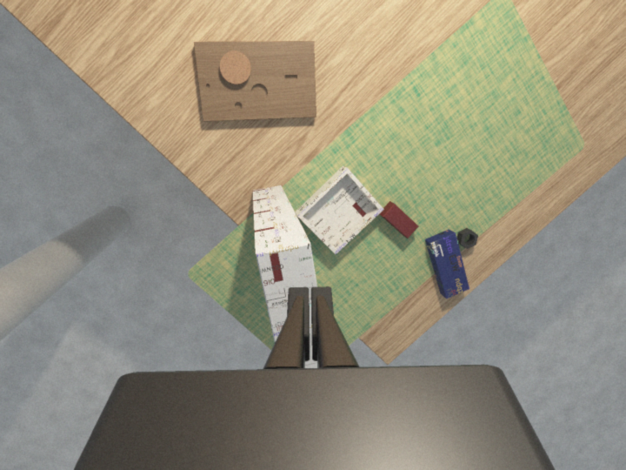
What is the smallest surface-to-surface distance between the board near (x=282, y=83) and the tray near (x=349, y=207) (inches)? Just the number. 2.9
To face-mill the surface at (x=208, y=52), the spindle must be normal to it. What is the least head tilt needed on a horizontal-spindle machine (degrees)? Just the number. 90
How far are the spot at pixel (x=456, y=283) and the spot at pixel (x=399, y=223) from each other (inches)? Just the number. 5.4
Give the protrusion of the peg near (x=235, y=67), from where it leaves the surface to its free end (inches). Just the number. 0.3
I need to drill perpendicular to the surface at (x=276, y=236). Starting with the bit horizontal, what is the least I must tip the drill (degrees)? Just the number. 0
